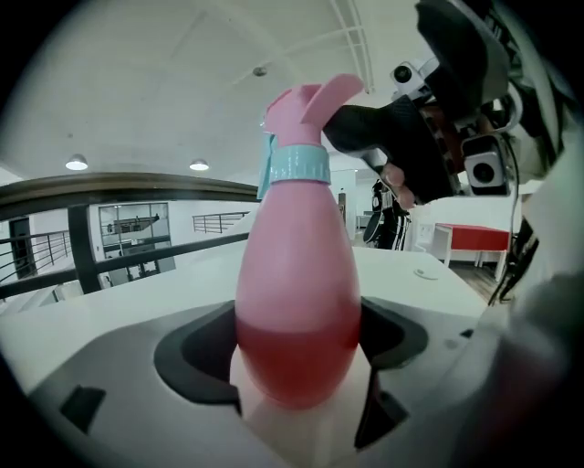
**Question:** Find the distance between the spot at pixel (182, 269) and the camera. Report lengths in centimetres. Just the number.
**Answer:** 35.3

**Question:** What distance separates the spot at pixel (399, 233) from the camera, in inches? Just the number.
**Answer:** 53.8

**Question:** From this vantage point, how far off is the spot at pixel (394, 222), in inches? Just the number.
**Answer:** 52.9

